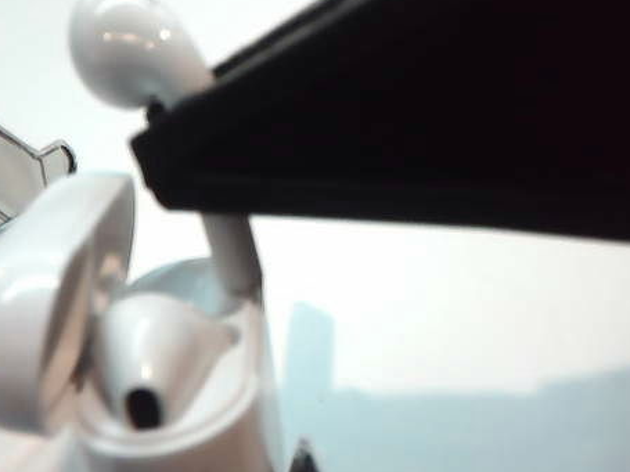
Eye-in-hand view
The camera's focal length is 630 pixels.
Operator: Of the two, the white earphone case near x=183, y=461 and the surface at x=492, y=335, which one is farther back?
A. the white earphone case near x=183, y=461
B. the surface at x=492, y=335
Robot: B
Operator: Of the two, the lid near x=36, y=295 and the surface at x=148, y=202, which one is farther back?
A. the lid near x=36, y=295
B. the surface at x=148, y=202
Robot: B
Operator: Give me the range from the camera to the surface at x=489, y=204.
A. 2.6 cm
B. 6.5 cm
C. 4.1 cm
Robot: B
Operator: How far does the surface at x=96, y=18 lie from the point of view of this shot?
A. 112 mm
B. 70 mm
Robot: B
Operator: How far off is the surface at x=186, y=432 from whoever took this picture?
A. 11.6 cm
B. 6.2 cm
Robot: B
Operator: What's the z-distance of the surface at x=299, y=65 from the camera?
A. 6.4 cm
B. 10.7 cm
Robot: A
